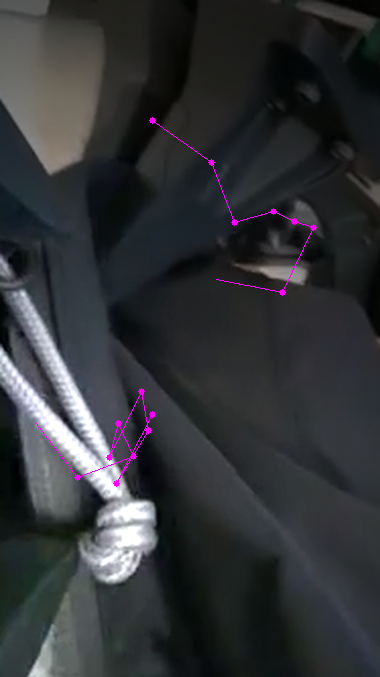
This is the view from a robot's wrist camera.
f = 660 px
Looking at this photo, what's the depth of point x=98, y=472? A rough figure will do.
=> approx. 0.12 m
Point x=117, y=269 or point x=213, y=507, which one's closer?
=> point x=213, y=507
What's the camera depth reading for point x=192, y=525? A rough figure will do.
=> approx. 0.13 m
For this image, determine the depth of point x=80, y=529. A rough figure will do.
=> approx. 0.12 m
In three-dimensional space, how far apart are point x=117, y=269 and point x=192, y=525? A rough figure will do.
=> approx. 0.06 m
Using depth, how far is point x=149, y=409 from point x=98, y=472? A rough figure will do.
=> approx. 0.02 m
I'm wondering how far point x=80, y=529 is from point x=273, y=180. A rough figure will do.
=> approx. 0.09 m
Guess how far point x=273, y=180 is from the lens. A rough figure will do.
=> approx. 0.16 m
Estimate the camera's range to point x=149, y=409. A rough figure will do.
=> approx. 0.14 m
